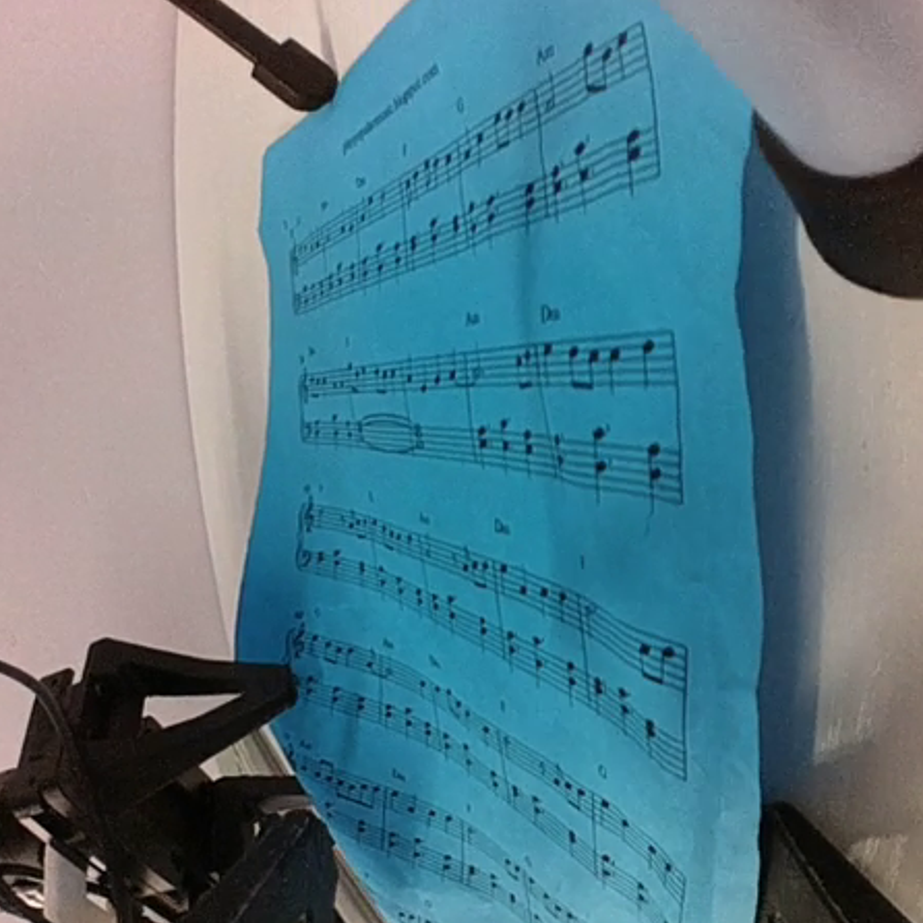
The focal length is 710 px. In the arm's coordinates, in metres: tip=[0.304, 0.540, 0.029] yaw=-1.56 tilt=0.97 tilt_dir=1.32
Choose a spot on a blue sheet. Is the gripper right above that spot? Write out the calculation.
Blue sheet: at (503, 578)
Spot straight below the gripper: (675, 780)
Offset right in the picture ≈ -0.050 m
Offset up in the picture ≈ 0.021 m
Picture right, in the arm's axes = (cos(yaw), sin(yaw)) = (cos(-1.56), sin(-1.56)) = (0.011, -1.000)
Picture up, in the arm's axes = (-sin(yaw), cos(yaw)) = (1.000, 0.011)
Move = offset right × picture right + offset up × picture up = -0.050 × (0.011, -1.000) + 0.021 × (1.000, 0.011) = (0.020, 0.050) m
Target = tip + move = (0.304, 0.540) + (0.020, 0.050) = (0.324, 0.590) m
Length of the move = √(0.020² + 0.050²) = 0.054 m
Lined up (within 0.02 m)? 0.054 ≥ 0.02, so no
